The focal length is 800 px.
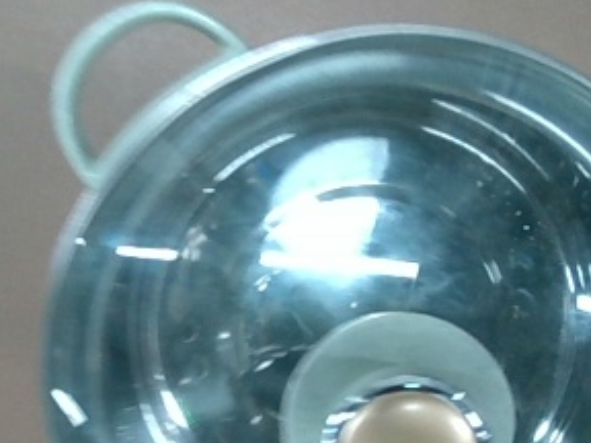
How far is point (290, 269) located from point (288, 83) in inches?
3.77

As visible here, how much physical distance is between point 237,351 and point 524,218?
13.2 cm

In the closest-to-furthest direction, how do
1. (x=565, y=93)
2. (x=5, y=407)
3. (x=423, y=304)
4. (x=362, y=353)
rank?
(x=362, y=353)
(x=565, y=93)
(x=423, y=304)
(x=5, y=407)

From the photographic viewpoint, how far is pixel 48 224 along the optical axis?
1.308 ft

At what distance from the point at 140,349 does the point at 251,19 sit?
0.579 feet

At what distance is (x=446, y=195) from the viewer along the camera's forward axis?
34.1 centimetres

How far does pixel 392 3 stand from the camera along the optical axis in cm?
39.6

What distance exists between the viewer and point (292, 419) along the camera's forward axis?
236 millimetres

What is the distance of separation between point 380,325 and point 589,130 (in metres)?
0.104

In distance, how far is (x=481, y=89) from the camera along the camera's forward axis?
0.274 meters

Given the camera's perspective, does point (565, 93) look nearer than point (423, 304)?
Yes

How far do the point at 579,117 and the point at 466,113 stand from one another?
0.040 metres

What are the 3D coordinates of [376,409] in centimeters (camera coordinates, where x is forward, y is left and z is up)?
(21.2, -2.2, -5.1)

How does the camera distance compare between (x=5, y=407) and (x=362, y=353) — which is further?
(x=5, y=407)

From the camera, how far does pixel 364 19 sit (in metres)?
0.396

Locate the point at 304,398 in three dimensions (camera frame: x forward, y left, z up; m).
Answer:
(0.235, -0.003, -0.053)

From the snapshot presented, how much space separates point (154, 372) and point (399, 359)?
11.6cm

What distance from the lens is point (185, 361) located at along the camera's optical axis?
319mm

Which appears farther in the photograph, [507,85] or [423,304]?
[423,304]

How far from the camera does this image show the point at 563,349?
333 mm

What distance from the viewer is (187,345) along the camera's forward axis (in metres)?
0.320

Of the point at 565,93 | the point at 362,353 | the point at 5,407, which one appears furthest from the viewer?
the point at 5,407

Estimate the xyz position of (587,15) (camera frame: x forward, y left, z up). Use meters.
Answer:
(0.399, -0.141, 0.098)
